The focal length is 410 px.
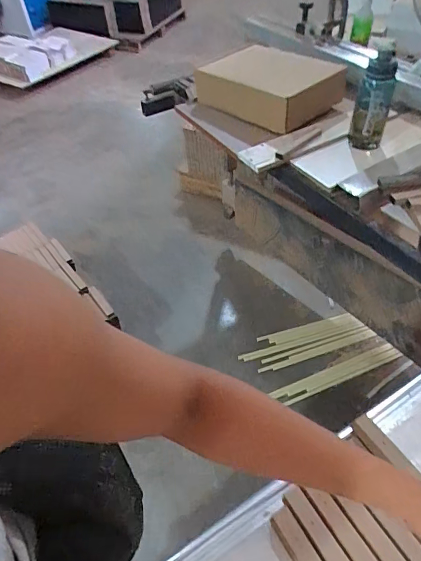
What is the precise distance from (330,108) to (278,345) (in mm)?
881

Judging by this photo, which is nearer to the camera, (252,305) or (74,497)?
(74,497)

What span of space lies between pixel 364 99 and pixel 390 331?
0.847 meters

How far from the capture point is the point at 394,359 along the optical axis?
1510mm

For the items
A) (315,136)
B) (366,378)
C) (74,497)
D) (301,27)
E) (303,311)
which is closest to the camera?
(74,497)

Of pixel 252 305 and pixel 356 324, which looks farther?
pixel 252 305

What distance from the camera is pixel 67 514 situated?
40.9cm

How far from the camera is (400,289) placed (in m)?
1.343

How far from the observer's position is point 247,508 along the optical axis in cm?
50.7

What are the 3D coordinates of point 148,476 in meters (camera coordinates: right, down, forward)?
(-0.185, 0.589, 1.224)

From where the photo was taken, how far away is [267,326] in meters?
1.796

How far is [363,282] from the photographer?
1.478 metres

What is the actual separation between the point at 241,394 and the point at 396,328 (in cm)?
125.6

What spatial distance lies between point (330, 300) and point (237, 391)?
53.95 inches

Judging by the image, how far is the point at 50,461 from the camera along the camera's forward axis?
40.9 cm

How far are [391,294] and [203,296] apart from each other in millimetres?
839

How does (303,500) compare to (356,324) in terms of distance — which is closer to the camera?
(303,500)

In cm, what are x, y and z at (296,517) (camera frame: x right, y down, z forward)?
(9.7, 26.9, 46.1)

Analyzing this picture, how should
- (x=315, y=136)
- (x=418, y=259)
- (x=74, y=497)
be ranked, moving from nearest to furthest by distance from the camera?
(x=74, y=497), (x=418, y=259), (x=315, y=136)

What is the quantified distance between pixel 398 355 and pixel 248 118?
1011 mm

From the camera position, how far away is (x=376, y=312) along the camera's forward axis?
147.5cm

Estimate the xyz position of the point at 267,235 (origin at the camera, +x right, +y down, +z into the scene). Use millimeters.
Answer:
(241, -190, 1733)

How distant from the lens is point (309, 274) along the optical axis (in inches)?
66.14
